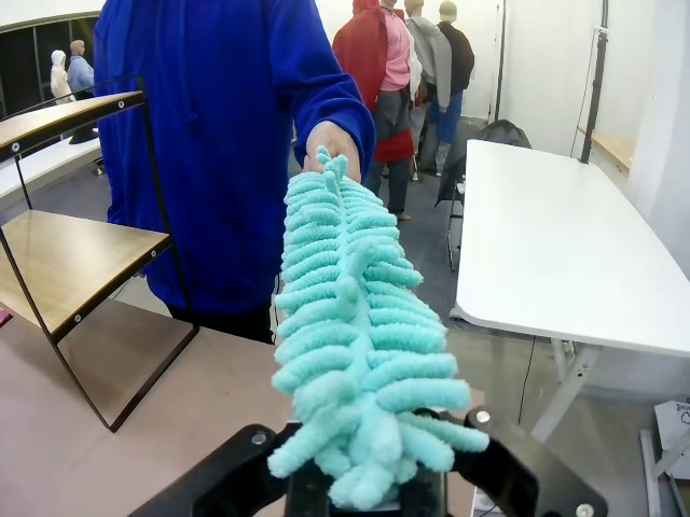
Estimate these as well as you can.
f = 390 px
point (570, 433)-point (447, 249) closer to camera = point (570, 433)
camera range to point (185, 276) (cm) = 71.5
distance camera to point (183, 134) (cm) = 56.1
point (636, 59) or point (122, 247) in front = point (122, 247)
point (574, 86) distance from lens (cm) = 283.1
